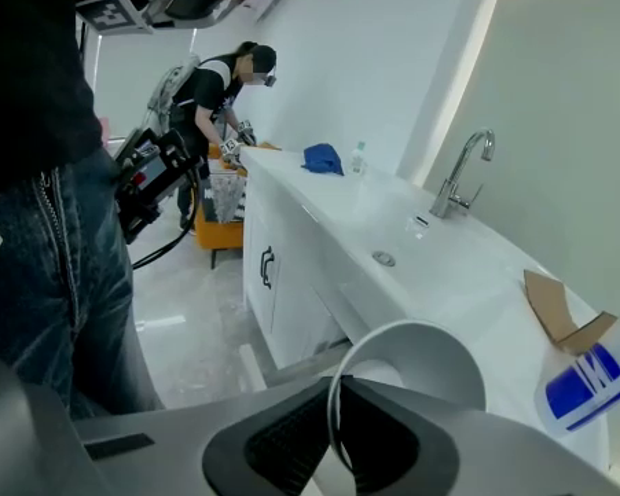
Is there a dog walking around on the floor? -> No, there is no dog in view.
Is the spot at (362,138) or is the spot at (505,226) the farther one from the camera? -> I think the spot at (362,138).
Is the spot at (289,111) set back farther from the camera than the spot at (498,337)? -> yes
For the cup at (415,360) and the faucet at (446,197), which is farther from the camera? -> That would be the faucet.
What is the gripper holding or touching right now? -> It appears to be holding a white, round, open cup-like container.
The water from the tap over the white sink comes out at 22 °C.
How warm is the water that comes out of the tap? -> 22 °C
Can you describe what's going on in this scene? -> A bright room has a long white sink counter with a chrome tap, a blue cloth, a clear bottle and a few other items on it. A person in a black cap and dark shirt with a backpack leans over the far end, near an orange piece of furniture. Someone in dark jeans stands close by on the left.
